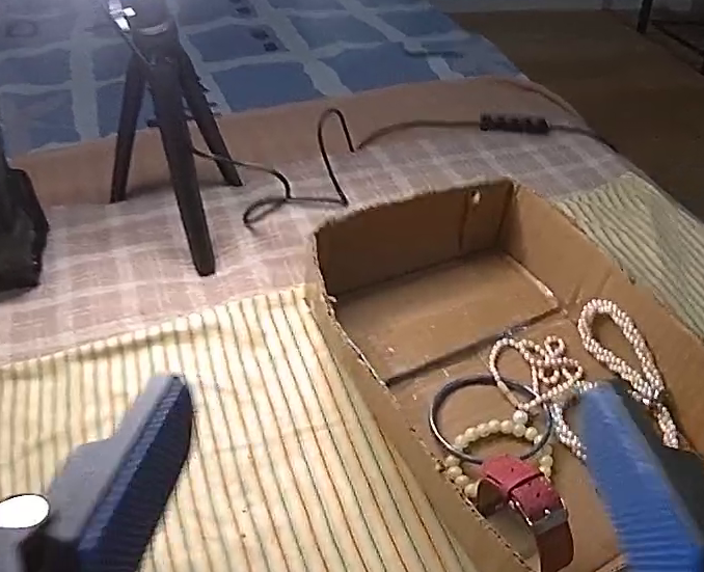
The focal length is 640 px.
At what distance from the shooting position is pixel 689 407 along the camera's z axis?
342 mm

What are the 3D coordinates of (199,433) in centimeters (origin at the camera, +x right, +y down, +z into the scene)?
(-8.7, 8.5, 35.4)

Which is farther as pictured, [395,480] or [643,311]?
[643,311]

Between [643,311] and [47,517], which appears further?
[643,311]

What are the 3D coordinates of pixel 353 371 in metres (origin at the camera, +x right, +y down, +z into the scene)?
(0.001, 0.047, 0.354)

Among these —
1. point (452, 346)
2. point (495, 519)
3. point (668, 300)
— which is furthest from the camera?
point (668, 300)

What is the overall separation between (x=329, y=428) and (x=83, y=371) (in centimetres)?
15.8

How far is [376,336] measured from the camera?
1.325 ft

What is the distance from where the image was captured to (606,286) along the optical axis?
38.8 cm

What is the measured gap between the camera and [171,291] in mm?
438

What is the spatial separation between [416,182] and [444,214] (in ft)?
0.379

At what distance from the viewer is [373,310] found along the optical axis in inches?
16.58

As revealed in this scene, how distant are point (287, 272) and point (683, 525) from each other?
0.394 metres

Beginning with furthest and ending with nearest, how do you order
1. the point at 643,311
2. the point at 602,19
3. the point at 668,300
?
1. the point at 602,19
2. the point at 668,300
3. the point at 643,311

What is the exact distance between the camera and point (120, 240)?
0.476 m

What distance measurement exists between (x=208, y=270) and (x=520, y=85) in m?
0.460

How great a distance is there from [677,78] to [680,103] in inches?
7.24

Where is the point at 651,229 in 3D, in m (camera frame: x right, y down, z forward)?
(0.252, -0.043, 0.496)

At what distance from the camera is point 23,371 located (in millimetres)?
368

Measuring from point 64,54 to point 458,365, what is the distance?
69.1 cm

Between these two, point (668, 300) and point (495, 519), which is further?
point (668, 300)

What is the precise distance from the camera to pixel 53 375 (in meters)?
0.373

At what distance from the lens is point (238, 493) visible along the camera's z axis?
326 mm
